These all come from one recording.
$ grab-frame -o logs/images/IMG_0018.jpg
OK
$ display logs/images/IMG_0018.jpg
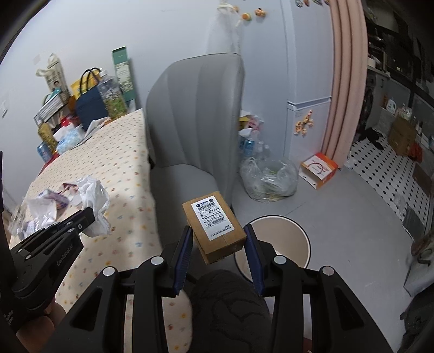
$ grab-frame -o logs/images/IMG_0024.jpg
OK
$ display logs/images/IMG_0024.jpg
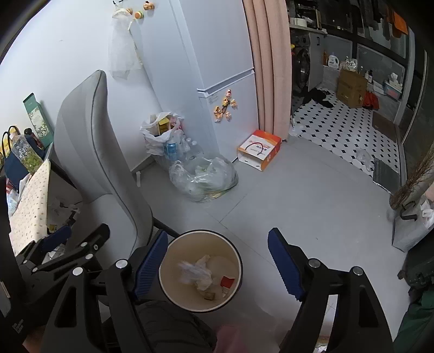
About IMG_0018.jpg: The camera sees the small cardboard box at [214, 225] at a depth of 113 mm.
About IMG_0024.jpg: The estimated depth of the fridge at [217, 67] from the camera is 655 mm.
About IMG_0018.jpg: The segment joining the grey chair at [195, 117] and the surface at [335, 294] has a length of 636 mm.
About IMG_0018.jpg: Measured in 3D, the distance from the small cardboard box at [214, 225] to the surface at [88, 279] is 201 mm.
